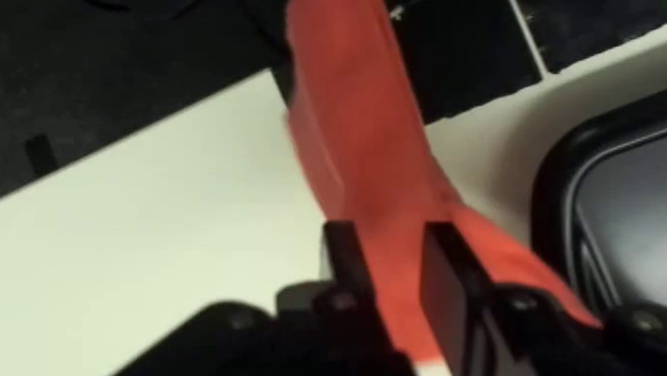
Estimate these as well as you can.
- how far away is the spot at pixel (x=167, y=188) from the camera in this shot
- It's about 13.2 in away.
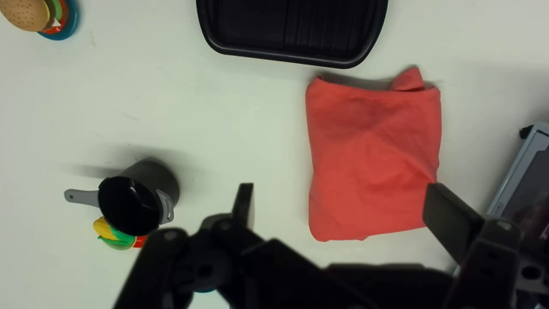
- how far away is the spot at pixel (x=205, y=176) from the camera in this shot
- It's about 22.5 in away.
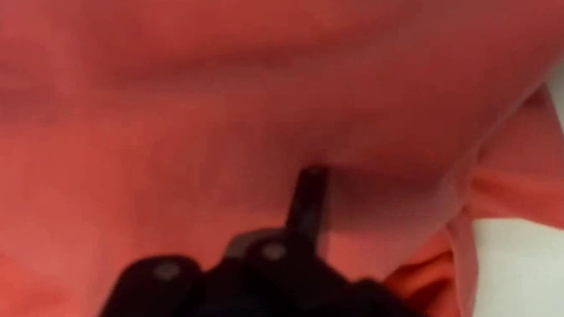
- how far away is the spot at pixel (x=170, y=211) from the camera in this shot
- It's about 7.0 in away.
